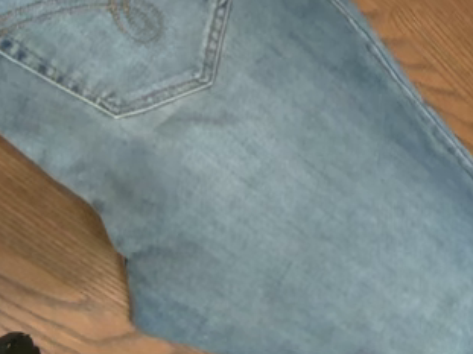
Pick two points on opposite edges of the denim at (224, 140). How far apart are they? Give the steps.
Actual size ≈ 23.4 cm
Endpoints: (113, 239), (362, 18)
Size in the image = √((362 - 113)² + (239 - 18)²) = 333 px
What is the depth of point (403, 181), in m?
0.388
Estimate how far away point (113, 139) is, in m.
0.306
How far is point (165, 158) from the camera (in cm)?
31.8
